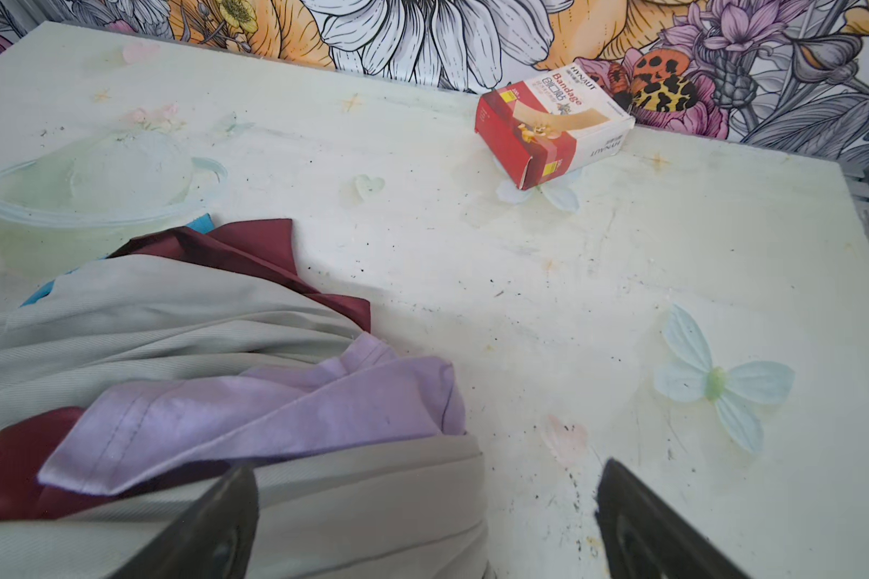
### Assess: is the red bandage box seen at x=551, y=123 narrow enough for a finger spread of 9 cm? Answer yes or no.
no

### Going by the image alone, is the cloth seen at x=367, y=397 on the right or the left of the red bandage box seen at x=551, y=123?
left

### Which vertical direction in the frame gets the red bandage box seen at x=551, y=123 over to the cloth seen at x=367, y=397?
down

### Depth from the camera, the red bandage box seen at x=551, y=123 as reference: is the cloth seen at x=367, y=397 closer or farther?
closer

